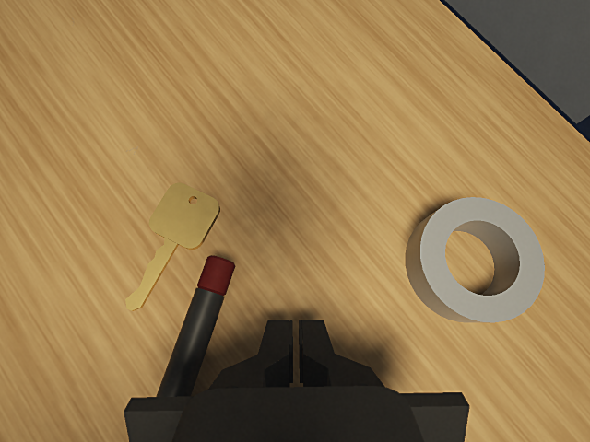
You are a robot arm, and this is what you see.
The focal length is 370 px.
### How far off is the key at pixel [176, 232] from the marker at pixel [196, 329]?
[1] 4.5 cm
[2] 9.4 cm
[1] 4.5 cm

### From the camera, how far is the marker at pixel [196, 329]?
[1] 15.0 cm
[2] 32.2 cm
[1] 15.0 cm

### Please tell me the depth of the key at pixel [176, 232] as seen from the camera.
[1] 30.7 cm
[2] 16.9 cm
[2] 16.9 cm

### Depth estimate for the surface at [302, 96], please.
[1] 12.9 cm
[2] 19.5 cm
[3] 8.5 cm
[2] 19.5 cm

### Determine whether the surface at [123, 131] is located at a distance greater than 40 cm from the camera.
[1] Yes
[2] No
[2] No

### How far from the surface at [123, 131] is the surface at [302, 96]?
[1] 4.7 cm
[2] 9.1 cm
[2] 9.1 cm

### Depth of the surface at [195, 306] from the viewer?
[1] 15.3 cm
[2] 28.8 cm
[1] 15.3 cm

